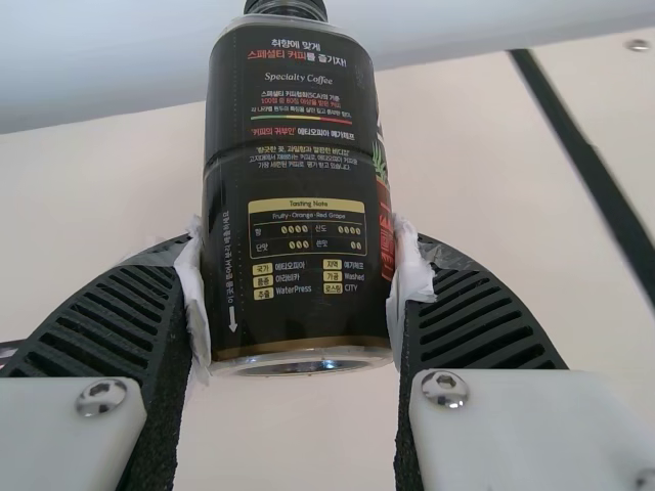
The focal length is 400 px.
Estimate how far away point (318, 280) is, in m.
0.095
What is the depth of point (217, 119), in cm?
10.8
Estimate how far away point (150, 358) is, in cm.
7.6
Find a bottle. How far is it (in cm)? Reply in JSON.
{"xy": [297, 258], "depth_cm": 9.6}
